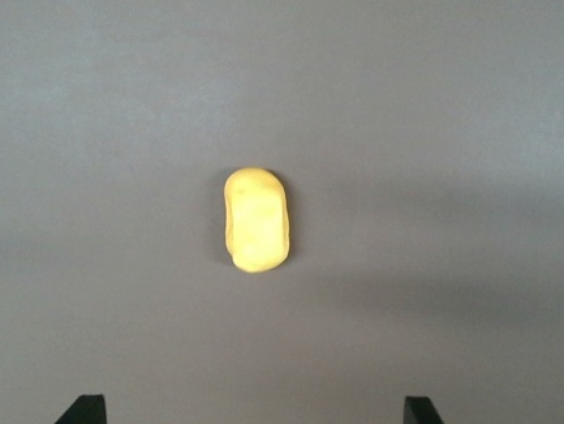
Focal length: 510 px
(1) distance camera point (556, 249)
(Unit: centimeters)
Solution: 46.4 centimeters
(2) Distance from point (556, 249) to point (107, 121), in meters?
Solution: 0.431 meters
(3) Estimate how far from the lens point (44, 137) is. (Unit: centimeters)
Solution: 46.7 centimeters
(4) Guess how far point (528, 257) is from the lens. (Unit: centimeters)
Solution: 46.6 centimeters
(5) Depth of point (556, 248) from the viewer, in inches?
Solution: 18.3 inches
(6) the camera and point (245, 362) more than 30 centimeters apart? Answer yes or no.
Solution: Yes
